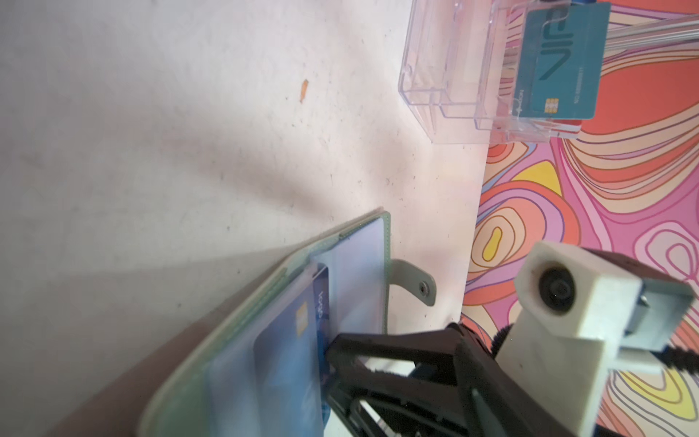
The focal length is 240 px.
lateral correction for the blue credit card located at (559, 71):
right
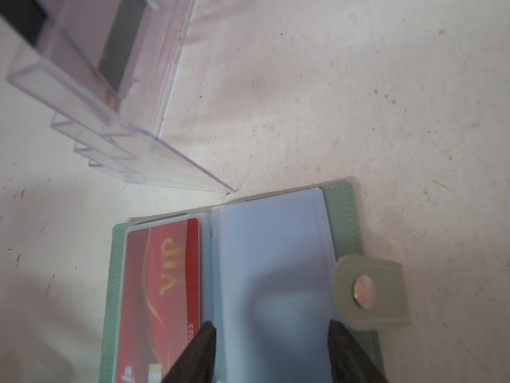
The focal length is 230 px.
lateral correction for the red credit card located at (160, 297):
left
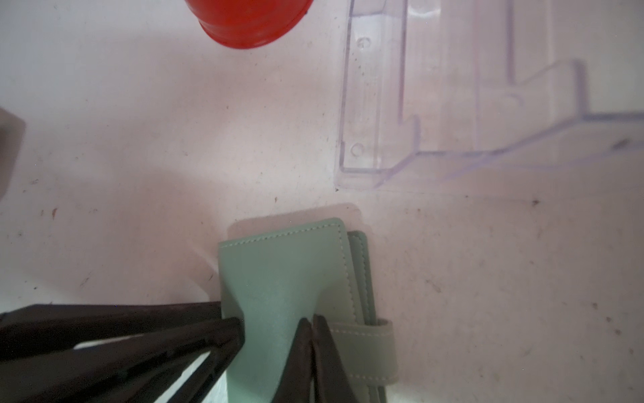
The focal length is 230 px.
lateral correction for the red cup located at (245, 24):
left
